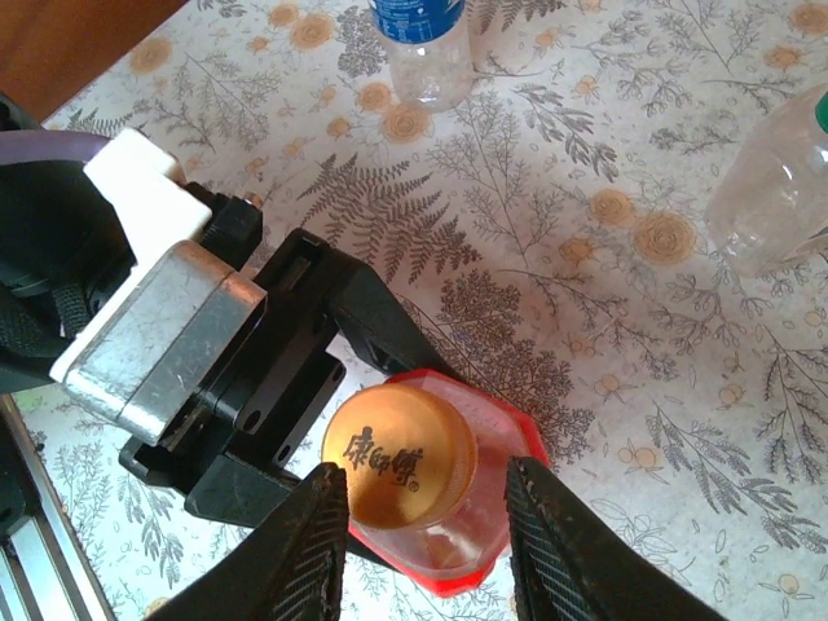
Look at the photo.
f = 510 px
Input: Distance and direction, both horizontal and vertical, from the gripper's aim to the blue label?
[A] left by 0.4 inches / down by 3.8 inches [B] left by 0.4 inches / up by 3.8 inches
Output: [B]
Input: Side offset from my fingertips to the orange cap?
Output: Left by 0.2 inches
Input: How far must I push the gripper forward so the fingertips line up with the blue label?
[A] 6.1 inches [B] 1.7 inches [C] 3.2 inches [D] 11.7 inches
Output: [D]
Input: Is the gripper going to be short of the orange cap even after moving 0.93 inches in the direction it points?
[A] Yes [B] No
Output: [B]
